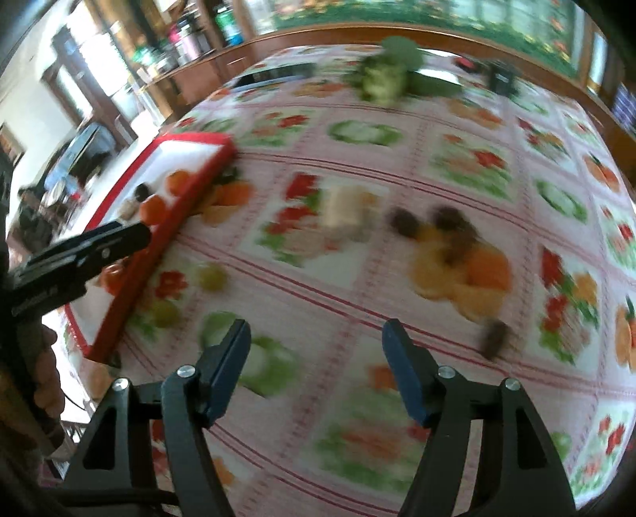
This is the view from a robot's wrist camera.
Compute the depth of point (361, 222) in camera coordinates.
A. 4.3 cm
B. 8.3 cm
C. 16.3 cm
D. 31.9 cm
C

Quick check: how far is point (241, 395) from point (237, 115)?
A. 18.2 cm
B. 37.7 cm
B

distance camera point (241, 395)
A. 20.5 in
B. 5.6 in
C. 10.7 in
B

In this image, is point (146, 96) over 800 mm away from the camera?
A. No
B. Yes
B

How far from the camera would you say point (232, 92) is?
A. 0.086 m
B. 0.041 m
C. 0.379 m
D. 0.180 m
C

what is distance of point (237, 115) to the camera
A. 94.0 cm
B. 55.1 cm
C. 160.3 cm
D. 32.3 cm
D

